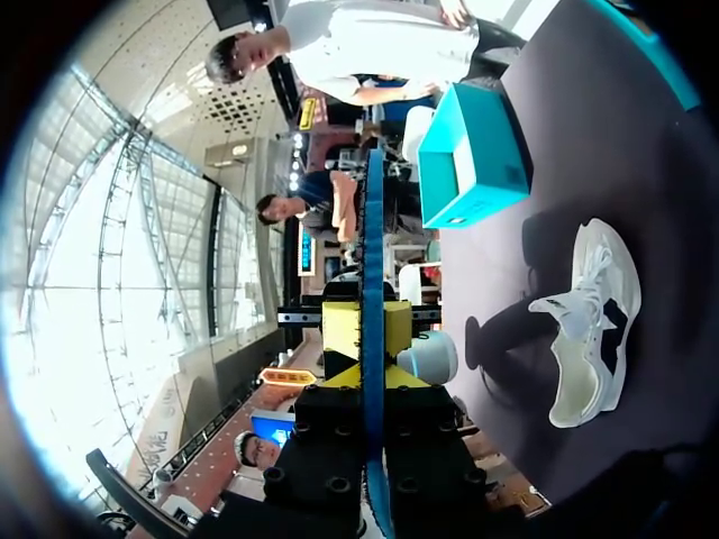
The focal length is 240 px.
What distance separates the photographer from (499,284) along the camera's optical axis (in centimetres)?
55.4

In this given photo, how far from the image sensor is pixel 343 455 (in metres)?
0.06

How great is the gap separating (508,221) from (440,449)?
0.56 m

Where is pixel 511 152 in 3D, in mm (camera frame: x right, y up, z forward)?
(298, 271, 401)

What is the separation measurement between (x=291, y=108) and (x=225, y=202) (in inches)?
123.45

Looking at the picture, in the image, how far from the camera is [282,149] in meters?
5.46

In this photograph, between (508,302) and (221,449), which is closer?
(508,302)

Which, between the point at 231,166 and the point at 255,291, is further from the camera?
the point at 255,291

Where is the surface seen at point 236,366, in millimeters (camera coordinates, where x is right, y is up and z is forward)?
(-3536, -2309, 4982)

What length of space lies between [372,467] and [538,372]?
474 mm

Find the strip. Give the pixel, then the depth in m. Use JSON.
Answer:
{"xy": [373, 281], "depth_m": 0.083}

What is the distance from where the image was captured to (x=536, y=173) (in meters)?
0.37

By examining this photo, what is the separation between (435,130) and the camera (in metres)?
0.62

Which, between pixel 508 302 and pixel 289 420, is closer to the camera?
pixel 508 302

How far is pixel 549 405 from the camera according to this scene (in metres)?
0.32

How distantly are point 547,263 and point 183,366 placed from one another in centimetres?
550.8

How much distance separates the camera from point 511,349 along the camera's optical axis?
19.06 inches

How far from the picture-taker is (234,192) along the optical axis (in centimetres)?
528.4
